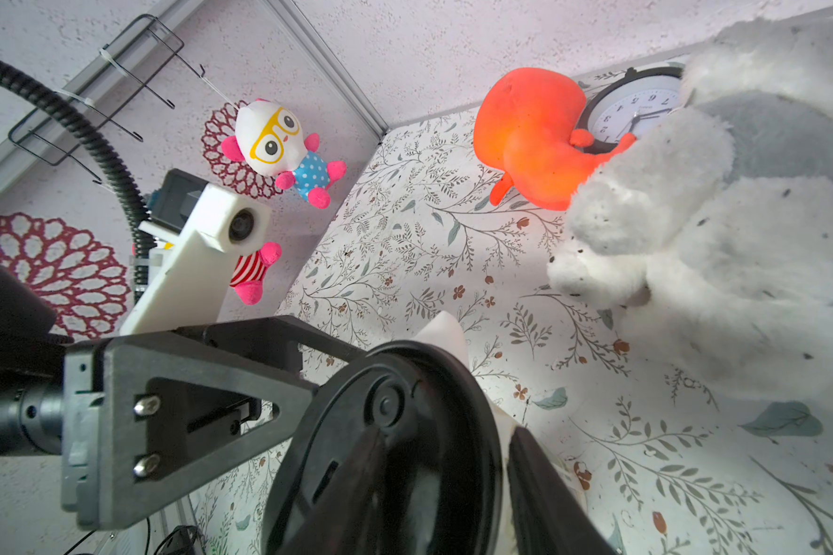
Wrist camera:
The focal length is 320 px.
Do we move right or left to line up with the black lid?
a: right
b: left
b
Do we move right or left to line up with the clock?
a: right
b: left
a
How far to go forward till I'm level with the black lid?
1.1 cm
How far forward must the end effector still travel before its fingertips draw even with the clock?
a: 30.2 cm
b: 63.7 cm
a
